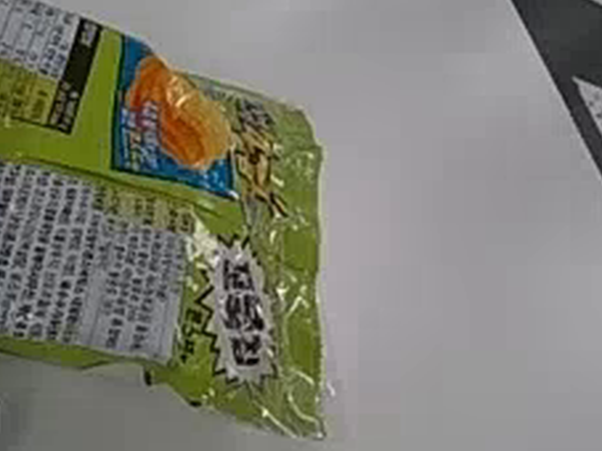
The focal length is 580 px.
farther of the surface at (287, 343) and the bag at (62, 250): surface at (287, 343)
